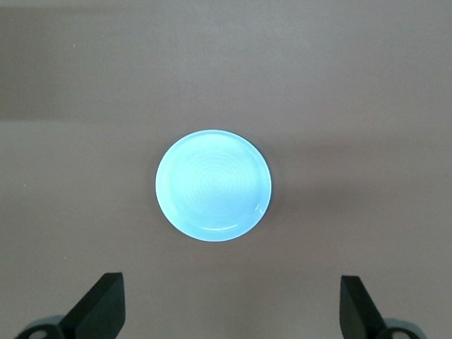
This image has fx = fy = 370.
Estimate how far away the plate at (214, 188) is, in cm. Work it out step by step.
True size ≈ 18.4 cm
Opposite edges: (173, 145), (253, 225)
Apparent size = √((253 − 173)² + (225 − 145)²) = 113 px
Depth = focal length × true size / apparent size = 370 × 18.4 / 113 = 60.2 cm
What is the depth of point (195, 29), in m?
0.563
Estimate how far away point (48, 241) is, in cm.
61.9
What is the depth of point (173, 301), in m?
0.643
